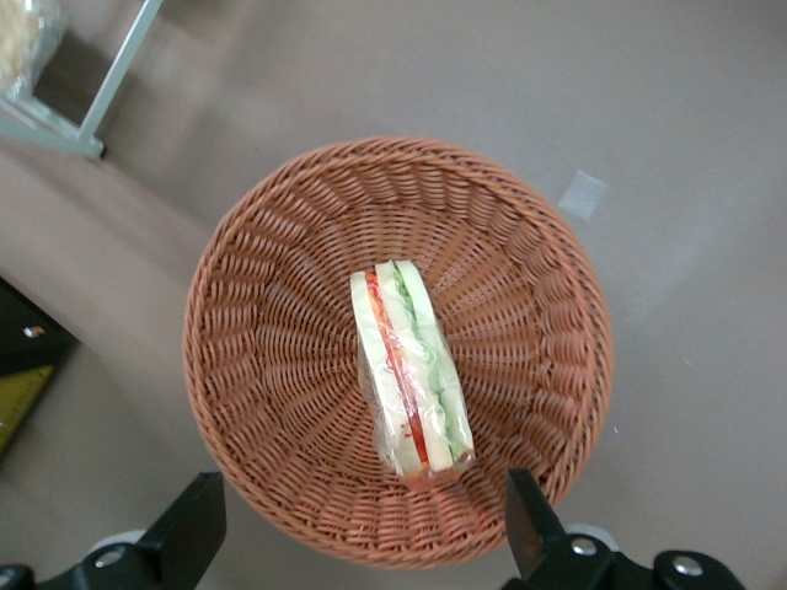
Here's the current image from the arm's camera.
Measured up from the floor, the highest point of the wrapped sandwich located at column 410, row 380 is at 12.8 cm.
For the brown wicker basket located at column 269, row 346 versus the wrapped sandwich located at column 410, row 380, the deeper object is the brown wicker basket.
